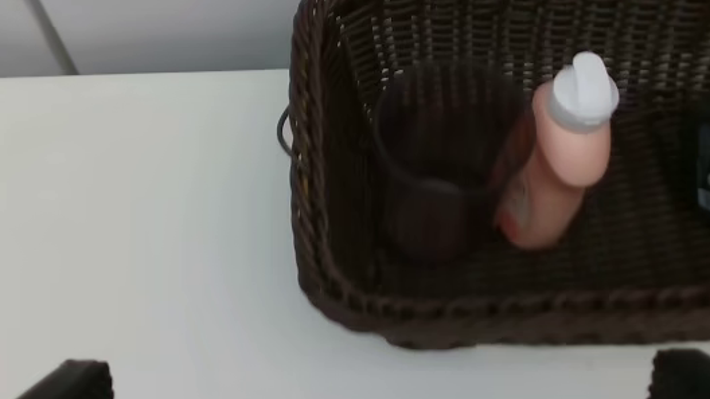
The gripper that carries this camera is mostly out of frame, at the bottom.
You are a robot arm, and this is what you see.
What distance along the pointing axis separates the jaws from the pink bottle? Estimated 222 mm.
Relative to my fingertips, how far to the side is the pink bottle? Around 87 mm right.
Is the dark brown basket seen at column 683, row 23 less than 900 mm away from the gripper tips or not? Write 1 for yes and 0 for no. 1
